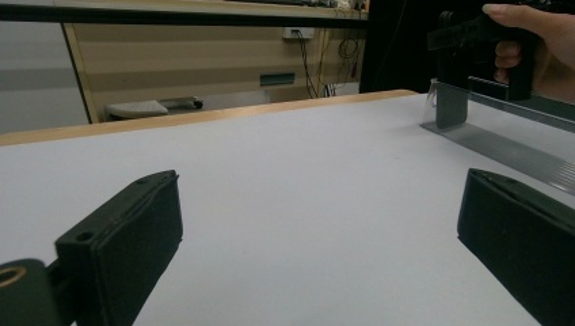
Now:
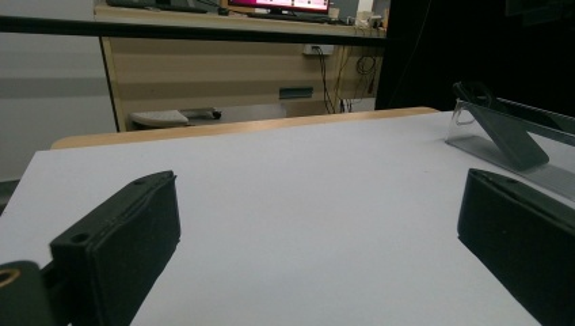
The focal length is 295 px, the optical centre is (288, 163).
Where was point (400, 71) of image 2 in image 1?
[382, 53]
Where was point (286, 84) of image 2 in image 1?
[267, 70]
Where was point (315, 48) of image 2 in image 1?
[295, 31]
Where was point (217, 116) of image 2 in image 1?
[199, 105]
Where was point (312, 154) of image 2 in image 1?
[276, 143]
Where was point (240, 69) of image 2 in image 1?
[218, 56]
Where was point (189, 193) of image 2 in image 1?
hidden
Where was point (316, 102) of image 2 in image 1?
[299, 88]
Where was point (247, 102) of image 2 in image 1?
[227, 90]
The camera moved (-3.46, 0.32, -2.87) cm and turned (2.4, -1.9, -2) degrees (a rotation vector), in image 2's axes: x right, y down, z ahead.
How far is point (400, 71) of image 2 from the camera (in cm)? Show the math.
In image 1: (382, 53)
Lens distortion: small
Corrected for the turn = (382, 53) rotated by (-2.4, 1.9, 2) degrees = (395, 69)
Parallax in x = 395 − 400 = -5 px, too small to triangulate
Estimated depth ≈ 148.1 cm
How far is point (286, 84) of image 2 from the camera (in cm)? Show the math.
In image 1: (267, 70)
Lens distortion: small
Corrected for the turn = (267, 70) rotated by (-2.4, 1.9, 2) degrees = (280, 83)
Parallax in x = 280 − 286 = -6 px, too small to triangulate
Estimated depth ≈ 162.7 cm
